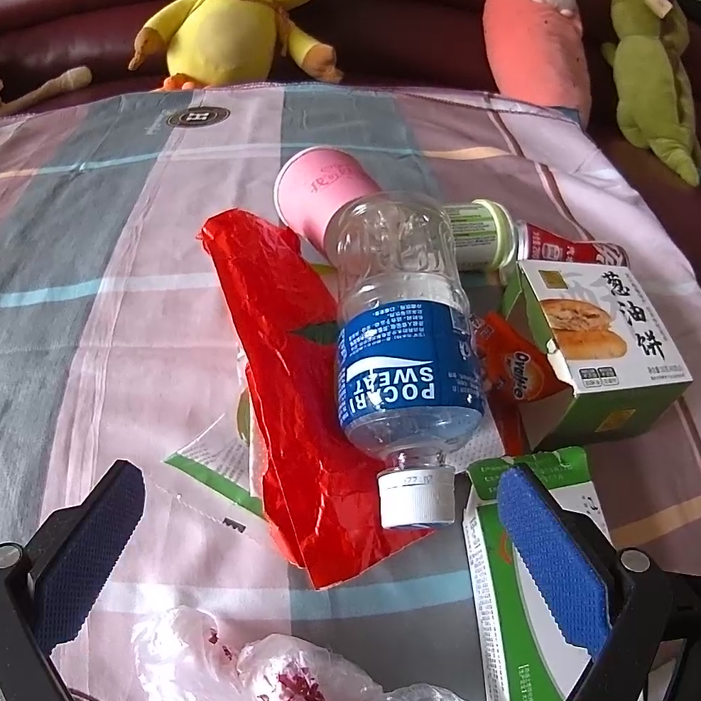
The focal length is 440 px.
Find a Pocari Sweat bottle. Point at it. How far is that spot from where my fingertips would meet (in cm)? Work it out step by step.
Where the fingertips would meet: at (315, 461), depth ≈ 13.1 cm
Pocari Sweat bottle: at (410, 396), depth ≈ 15.9 cm
Forward = object depth - fingertip depth = 15.9 - 13.1 = 2.8 cm
Right of the fingertips ≈ 3.5 cm
Down from the fingertips ≈ -1.7 cm
Straight-line distance = √(forward² + right² + down²) = √(2.8² + 3.5² + (-1.7)²) = 4.8 cm
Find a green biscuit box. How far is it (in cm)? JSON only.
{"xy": [604, 339], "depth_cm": 20.0}
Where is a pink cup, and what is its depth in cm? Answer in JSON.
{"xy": [323, 179], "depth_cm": 25.9}
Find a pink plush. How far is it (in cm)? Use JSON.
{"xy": [533, 25], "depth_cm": 62.1}
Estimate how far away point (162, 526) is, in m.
0.19
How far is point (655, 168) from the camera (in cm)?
66.3
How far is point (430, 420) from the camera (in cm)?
16.1
